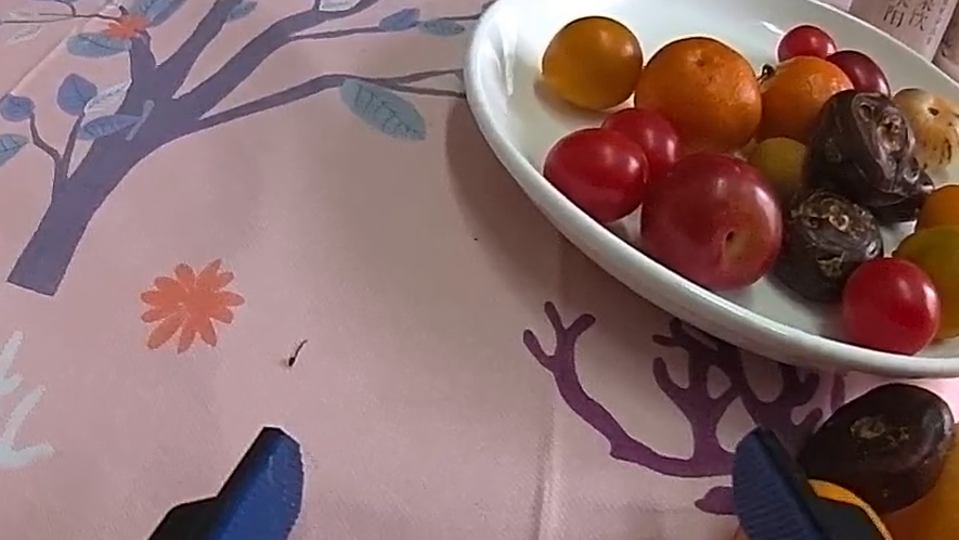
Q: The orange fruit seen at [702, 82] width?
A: Best guess: 4.4 centimeters.
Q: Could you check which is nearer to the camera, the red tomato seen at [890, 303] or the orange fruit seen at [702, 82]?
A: The red tomato, by the look of it.
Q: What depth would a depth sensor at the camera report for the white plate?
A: Close to 31.2 centimeters.
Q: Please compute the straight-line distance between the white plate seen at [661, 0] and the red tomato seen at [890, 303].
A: Estimated: 20.8 centimeters.
